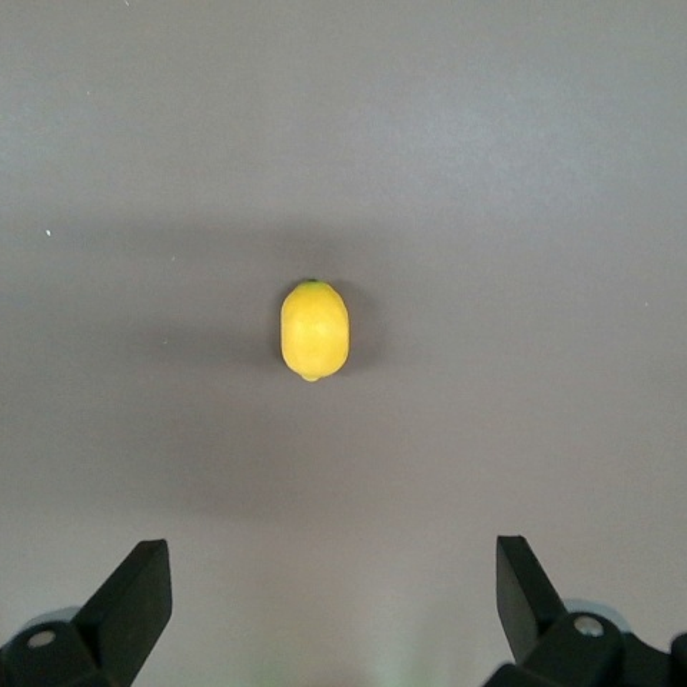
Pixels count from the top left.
State the lateral offset of the lemon located at (314,311) with respect to the gripper tips. Give it in metres. Just the number. Use signs: + is right.
-0.034
Along the approach vector, what's the offset from the TCP to the lemon located at (314,311), in metres? Just the number.
0.319
Need the vertical delta between the gripper's pointing axis and the lemon located at (314,311) in gripper coordinates. Give it in metres. Just the number. Count up as positive.
+0.053
